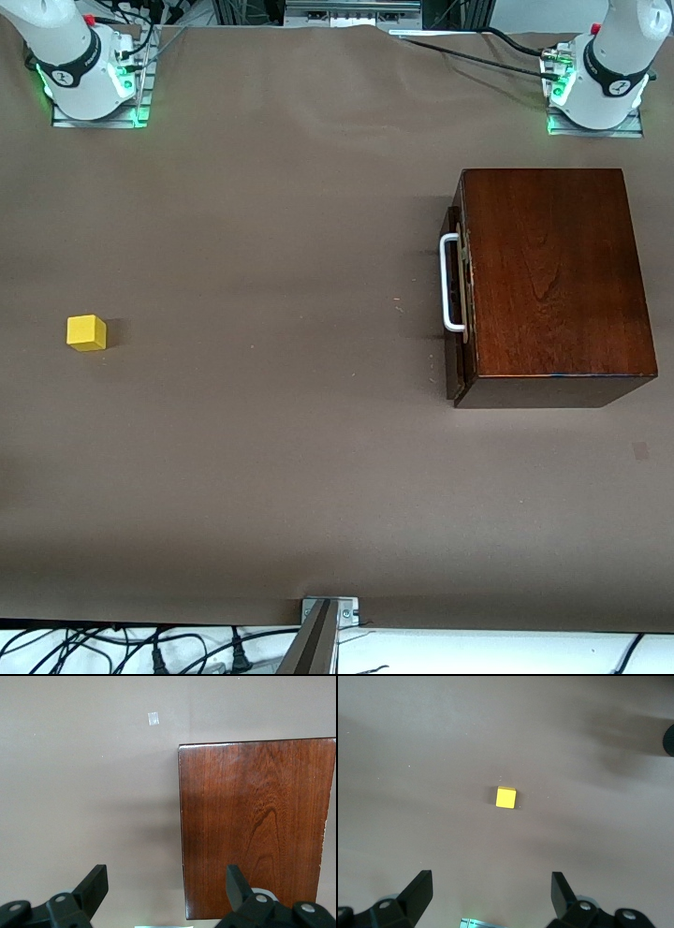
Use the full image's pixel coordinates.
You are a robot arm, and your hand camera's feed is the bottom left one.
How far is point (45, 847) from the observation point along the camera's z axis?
1.953ft

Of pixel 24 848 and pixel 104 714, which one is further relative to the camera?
pixel 24 848

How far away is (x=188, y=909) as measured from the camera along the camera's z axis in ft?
1.32

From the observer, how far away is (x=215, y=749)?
32.5cm

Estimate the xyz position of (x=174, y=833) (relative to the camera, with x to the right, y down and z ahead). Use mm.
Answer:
(13, 82, 579)

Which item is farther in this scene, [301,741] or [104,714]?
[104,714]

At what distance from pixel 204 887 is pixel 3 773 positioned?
1.934 ft

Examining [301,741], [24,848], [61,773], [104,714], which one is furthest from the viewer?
[24,848]

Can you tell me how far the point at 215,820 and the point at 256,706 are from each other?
0.34 metres

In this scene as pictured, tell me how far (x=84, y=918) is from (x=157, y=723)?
494 mm

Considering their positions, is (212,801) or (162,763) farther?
(162,763)

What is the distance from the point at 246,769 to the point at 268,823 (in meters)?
0.10

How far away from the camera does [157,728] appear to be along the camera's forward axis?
516mm

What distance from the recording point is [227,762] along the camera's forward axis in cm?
33.0

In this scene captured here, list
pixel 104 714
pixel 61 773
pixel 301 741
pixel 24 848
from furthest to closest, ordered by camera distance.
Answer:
pixel 24 848, pixel 61 773, pixel 104 714, pixel 301 741

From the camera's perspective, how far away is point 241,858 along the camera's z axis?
0.37 metres

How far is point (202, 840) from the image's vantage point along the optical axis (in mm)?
362

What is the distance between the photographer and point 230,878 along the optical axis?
0.452 feet

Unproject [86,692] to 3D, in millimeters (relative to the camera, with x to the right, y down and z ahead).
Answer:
(-204, -275, 497)

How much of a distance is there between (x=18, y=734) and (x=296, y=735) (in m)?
0.72

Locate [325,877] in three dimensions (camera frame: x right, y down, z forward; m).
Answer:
(0.472, 0.221, 0.610)

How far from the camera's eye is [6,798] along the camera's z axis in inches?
22.09

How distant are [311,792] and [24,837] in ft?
2.35
